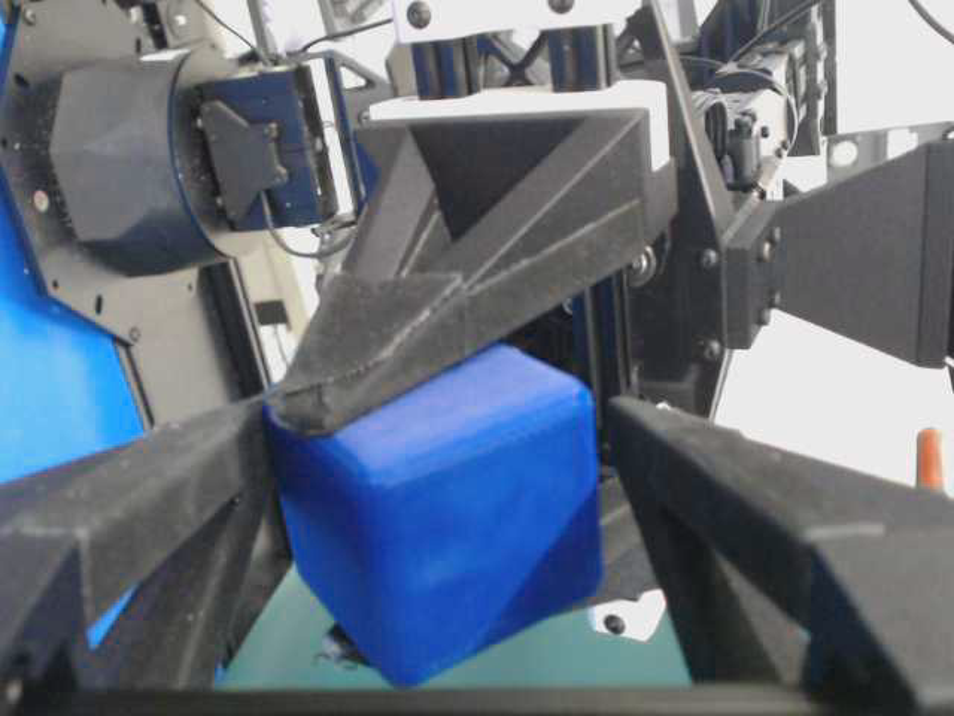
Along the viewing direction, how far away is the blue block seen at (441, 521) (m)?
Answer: 0.130 metres
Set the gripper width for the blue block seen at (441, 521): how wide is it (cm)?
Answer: 4.8 centimetres
